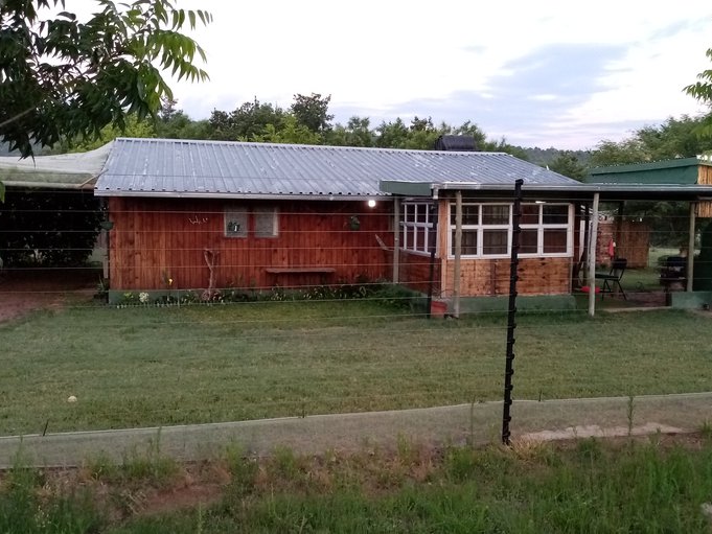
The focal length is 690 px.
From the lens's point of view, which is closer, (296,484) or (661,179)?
(296,484)

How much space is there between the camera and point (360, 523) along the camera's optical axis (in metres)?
3.82

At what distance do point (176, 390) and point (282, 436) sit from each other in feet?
8.13

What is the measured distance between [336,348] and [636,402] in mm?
4601

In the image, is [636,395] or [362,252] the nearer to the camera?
[636,395]

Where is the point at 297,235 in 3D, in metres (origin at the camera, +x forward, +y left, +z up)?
(16.35, 1.37, 0.74)

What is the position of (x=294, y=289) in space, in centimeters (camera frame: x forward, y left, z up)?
(1602, 142, -53)

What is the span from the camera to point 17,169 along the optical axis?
14.6 meters

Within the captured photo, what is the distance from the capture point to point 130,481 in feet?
14.4

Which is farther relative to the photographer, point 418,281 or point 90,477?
point 418,281

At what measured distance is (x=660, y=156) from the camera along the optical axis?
38992 mm

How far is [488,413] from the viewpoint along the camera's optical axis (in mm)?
5588

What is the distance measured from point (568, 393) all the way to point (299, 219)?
33.7 ft

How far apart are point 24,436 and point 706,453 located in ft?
15.8

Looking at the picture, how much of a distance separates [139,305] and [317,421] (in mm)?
9925

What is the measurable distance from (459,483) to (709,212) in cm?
1918

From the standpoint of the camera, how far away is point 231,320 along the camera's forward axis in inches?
492

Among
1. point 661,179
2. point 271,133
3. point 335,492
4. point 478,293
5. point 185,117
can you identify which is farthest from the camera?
point 185,117

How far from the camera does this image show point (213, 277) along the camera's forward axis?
15657 mm

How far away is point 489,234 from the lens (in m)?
14.1

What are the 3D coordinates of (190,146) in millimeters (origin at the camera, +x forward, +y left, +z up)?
(19213, 4534, 3306)

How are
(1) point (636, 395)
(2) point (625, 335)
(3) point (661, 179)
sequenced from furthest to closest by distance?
1. (3) point (661, 179)
2. (2) point (625, 335)
3. (1) point (636, 395)

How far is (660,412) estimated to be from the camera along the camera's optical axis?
5806mm
